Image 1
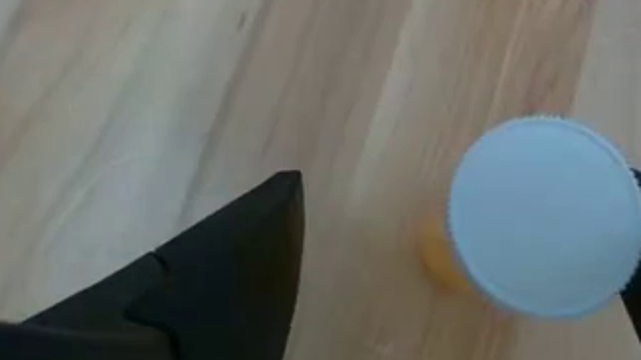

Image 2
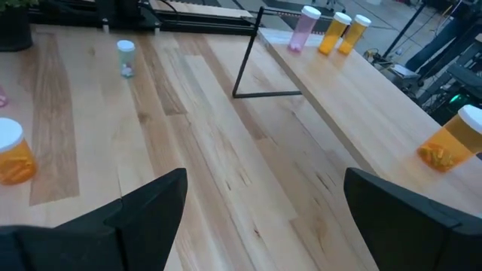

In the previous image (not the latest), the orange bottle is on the right.
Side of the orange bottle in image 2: left.
